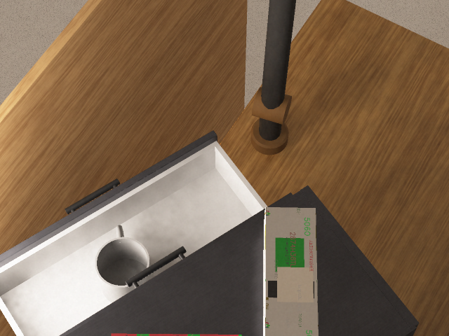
### depth from camera for pixel (67, 248)
Use feet. No need to be exact. Number only.
6

### How much distance separates the camera from the mug located at (120, 264) in feet? No need to be exact. Number only.
6

### quick q: pixel (370, 9) under 20 feet from the cam? Yes or no?
yes

### Measure how far pixel (370, 9) and the mug located at (120, 264) are from each other. Use feet. No need to be exact. Number only.
6

### Is it pixel (347, 318) or pixel (280, 1) that's closer to the camera?
pixel (347, 318)

### how far is pixel (67, 248) from pixel (224, 269) in real life
Use feet. No need to be exact. Number only.
1

### How far away from the viewer does pixel (420, 307) sit in feet? No need to be exact. Number only.
6

